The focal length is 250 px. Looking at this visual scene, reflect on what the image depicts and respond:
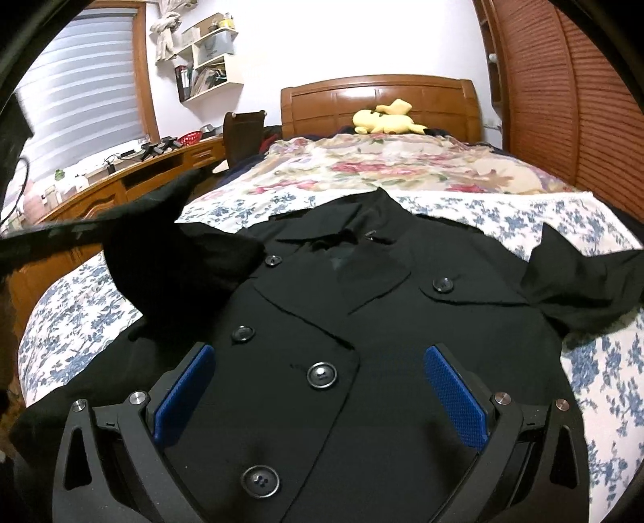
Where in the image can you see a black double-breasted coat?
(362, 306)

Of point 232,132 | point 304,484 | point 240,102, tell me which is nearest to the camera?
point 304,484

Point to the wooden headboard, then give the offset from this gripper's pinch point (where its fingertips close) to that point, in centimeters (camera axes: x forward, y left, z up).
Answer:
(378, 101), offset (127.3, -43.2, 121.2)

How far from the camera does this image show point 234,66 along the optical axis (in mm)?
1390

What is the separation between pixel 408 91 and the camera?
4.291 feet

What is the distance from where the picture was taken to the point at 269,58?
138.4 cm

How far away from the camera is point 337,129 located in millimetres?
1556

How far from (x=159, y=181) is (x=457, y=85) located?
2065 mm

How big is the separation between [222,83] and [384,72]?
3.928 feet

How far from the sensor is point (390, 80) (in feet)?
4.288

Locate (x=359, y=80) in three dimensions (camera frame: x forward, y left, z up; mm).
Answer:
(1367, -302, 1340)

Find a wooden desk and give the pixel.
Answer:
(133, 177)

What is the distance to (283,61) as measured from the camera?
1384 mm

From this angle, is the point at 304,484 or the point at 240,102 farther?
the point at 240,102

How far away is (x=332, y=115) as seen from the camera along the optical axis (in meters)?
1.530

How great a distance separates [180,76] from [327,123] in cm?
136.0

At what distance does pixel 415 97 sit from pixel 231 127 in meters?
1.229

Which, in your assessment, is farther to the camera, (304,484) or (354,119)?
(354,119)

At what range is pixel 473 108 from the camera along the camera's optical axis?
121.7 centimetres

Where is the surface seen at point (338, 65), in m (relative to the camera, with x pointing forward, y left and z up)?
(1.337, -0.160, 1.473)
